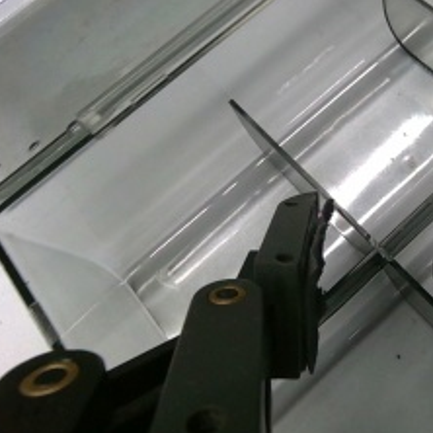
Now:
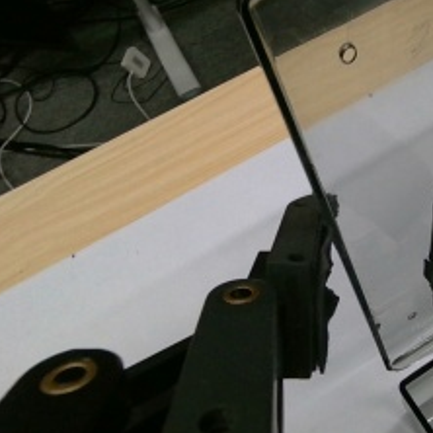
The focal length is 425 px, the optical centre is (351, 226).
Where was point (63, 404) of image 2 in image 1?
on the gripper
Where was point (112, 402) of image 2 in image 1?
on the gripper
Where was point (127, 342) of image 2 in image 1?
out of view
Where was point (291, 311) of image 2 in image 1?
on the gripper
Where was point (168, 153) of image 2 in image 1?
out of view
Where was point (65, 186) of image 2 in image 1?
out of view
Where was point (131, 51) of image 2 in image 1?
out of view
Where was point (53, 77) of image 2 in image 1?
out of view
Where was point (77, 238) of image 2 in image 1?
out of view
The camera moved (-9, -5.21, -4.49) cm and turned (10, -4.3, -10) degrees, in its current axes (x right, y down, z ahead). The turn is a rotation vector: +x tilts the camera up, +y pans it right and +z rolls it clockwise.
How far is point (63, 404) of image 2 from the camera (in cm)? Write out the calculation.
Match in image 1: it moves with the camera, so can't triangulate
Estimated depth ≈ 5.5 cm
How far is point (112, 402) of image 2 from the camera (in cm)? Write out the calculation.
Match in image 1: it moves with the camera, so can't triangulate
Estimated depth ≈ 5.8 cm
